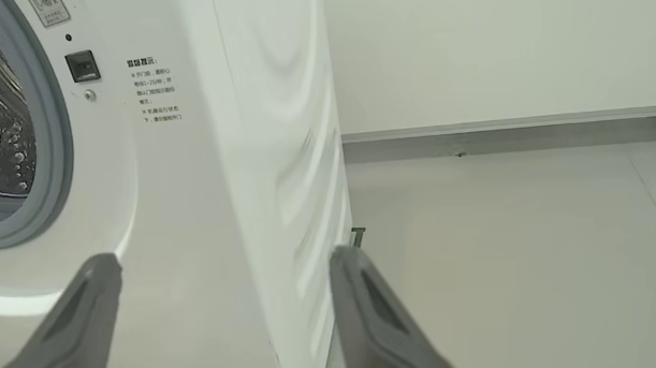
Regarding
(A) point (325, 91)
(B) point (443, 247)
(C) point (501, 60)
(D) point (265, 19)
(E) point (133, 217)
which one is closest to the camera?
(E) point (133, 217)

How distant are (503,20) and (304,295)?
653 mm

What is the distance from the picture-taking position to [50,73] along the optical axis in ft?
1.29

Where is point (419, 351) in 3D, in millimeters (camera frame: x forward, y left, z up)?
(89, -15, -28)

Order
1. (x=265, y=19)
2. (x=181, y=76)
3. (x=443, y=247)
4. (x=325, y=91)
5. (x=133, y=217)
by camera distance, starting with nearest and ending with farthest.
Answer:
1. (x=181, y=76)
2. (x=133, y=217)
3. (x=265, y=19)
4. (x=325, y=91)
5. (x=443, y=247)

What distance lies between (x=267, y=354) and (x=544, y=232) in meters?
0.60

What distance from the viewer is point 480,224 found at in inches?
38.12

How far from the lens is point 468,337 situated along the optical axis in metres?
0.75

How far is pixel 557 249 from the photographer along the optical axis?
2.927ft

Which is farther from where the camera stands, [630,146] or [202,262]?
[630,146]

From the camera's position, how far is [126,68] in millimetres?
358

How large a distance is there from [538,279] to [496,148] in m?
0.40

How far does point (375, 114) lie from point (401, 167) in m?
0.13

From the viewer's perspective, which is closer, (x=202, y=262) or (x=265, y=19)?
(x=202, y=262)

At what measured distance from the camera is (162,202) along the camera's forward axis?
41.5 cm

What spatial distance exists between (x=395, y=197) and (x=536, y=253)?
279mm

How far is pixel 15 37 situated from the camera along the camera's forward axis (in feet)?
1.23

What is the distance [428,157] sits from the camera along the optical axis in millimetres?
1187

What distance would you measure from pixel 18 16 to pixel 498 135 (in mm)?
1030

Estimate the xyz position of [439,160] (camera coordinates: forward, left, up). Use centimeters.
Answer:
(117.2, -22.3, 4.7)

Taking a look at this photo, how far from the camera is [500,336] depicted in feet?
2.46

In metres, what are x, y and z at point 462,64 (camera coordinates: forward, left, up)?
(1.046, -0.234, 0.213)
